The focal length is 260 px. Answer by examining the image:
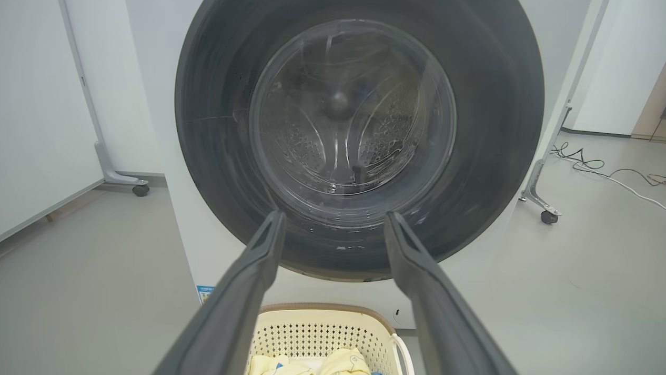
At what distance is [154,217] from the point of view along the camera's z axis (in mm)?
944

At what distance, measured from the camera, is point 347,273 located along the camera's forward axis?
16.64 inches

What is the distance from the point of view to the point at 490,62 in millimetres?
283

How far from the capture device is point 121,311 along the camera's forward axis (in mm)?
601

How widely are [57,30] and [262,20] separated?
3.396 feet

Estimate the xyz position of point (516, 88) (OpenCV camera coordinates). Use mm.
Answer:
(211, -114, 288)

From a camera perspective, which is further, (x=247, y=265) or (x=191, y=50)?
(x=191, y=50)

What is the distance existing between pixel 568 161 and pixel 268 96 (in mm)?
2224

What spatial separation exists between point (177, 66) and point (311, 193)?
26.2cm

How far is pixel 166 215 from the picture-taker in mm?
957

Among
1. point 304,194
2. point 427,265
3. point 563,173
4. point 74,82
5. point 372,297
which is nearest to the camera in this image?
point 427,265

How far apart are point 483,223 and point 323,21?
1.115ft

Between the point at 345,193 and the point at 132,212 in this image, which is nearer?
the point at 345,193

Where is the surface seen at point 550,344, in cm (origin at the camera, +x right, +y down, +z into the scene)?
(49.6, 35.9, 57.3)

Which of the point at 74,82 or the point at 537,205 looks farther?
the point at 537,205

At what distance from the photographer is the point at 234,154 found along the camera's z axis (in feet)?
1.214

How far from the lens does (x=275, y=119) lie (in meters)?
0.375

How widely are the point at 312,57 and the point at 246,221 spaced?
0.843 feet

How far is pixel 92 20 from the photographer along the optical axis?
0.812 m

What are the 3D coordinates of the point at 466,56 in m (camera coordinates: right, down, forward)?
(0.152, -0.150, 0.287)

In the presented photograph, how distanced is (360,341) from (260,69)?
501 mm

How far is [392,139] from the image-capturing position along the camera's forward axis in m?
0.400

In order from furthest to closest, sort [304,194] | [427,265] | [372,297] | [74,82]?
[74,82] → [372,297] → [304,194] → [427,265]
